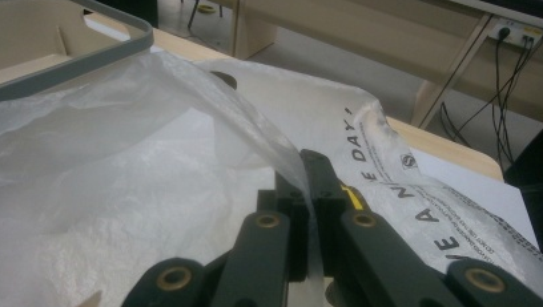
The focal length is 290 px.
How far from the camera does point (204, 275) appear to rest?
5.7cm

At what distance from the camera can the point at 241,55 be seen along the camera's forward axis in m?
1.86

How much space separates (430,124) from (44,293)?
1910 millimetres

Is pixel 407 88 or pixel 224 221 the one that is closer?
pixel 224 221

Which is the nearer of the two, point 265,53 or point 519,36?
point 519,36

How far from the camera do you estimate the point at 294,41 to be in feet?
7.63

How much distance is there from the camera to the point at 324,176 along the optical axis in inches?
3.58

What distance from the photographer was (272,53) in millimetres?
2095

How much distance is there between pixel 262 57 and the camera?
2.02 meters

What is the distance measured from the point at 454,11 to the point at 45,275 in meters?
1.58

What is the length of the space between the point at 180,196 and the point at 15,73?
0.29 m

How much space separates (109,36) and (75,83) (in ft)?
0.49

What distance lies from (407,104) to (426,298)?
211.1cm

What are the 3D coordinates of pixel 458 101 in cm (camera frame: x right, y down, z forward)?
(115.4, -32.1, 176.7)

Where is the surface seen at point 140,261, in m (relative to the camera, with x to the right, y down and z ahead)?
(-0.100, 0.082, 0.220)

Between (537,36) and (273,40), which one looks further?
(273,40)

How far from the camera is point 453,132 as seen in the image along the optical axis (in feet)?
5.58

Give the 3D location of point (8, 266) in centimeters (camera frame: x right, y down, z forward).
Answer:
(-18.7, 8.1, 20.7)

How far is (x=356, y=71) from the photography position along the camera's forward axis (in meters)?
2.15

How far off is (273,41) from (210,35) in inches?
18.39

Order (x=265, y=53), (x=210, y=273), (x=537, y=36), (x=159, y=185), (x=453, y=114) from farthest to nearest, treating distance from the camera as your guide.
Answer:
(x=265, y=53)
(x=453, y=114)
(x=537, y=36)
(x=159, y=185)
(x=210, y=273)

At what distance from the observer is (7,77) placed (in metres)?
0.35

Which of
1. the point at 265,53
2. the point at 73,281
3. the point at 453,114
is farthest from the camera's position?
the point at 265,53
